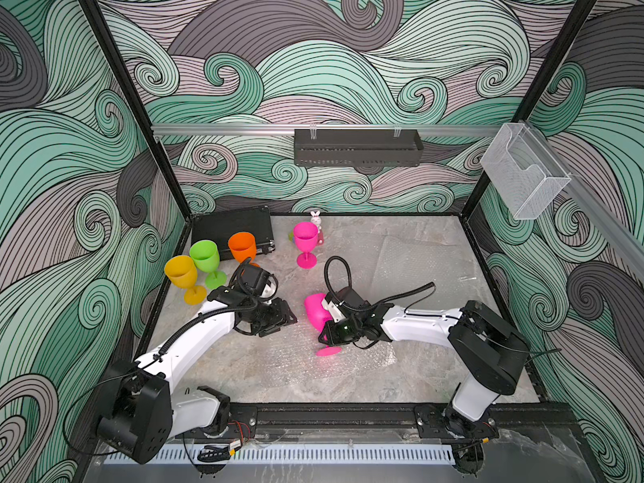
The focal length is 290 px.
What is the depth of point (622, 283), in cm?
64.6
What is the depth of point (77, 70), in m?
0.698
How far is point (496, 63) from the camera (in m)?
0.834
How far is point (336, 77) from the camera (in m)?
0.860
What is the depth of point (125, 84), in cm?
84.5
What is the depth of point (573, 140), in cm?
76.3
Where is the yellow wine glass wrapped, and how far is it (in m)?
(181, 270), 0.861 m
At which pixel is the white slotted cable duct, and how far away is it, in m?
(249, 455), 0.707 m
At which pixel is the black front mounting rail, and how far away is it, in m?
(553, 416), 0.744 m
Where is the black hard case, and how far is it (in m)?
(213, 226), 1.262 m
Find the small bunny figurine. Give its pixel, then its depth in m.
(315, 218), 1.120 m
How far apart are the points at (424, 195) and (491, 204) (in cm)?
24.3
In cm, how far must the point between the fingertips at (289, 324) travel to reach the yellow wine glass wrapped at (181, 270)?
35.5
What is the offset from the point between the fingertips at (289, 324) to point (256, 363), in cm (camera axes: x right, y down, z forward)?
-9.7, 12.2, 2.6
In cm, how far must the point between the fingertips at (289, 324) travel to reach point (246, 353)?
17.0
